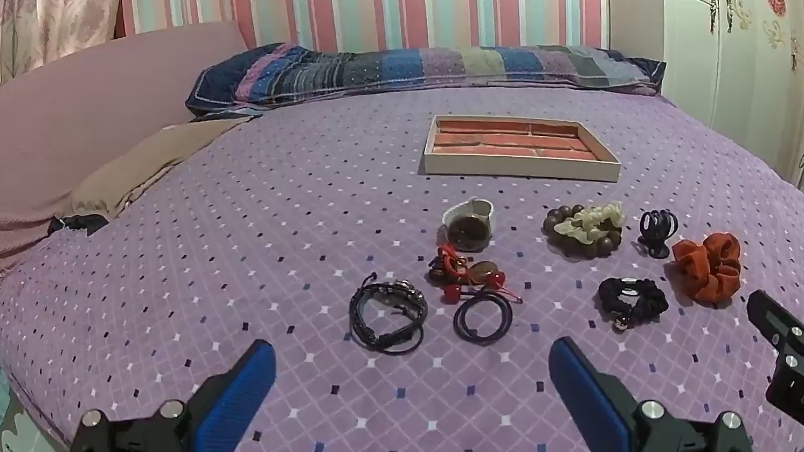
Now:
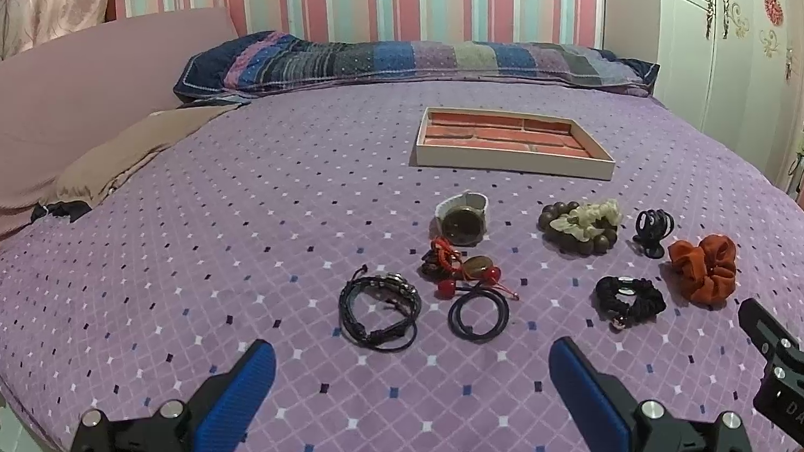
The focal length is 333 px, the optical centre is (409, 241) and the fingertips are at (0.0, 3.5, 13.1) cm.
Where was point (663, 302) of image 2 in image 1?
[665, 302]
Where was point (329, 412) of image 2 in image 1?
[339, 412]
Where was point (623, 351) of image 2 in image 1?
[625, 351]
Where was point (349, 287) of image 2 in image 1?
[359, 293]
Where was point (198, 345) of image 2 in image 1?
[215, 351]
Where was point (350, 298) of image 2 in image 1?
[360, 304]
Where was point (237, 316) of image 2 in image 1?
[252, 323]
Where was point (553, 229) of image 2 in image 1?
[557, 233]
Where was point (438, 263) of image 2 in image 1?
[445, 268]
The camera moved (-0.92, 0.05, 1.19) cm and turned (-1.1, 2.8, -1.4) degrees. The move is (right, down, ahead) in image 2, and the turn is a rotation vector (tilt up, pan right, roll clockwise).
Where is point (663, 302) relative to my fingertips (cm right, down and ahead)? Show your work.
In image 1: (665, 302)
Lens distortion: large, but it has little effect on this depth
Without the rotation = (665, 302) rotated by (1.1, -2.8, 1.4) degrees = (638, 299)
Parallax in x = 638 − 663 = -25 px
Pixels from centre = 638 − 409 = 229 px
Depth = (focal length × move right − pixels from centre × move ahead) / parallax = (333 × (-0.92) − 229 × 1.19) / (-25) = (-306.36 − 272.51) / (-25) = -578.87 / (-25) = 23.2 cm
Right of the camera ≈ 22.9 cm
Down from the camera ≈ 5.5 cm
From the fingertips = (right, down, depth) − fingertips = (22.9, 5.5, 23.2) − (0.0, 3.5, 13.1) = (22.9, 2.0, 10.1) cm
Would the fingertips close on that exact spot? no
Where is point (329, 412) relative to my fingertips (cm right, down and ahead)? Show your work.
In image 1: (339, 412)
Lens distortion: too large to triangulate
Depth by eye ≈ 20.5 cm
Right of the camera ≈ -5.6 cm
Down from the camera ≈ 11.9 cm
From the fingertips = (right, down, depth) − fingertips = (-5.6, 11.9, 20.5) − (0.0, 3.5, 13.1) = (-5.6, 8.4, 7.4) cm
Would the fingertips close on that exact spot? no
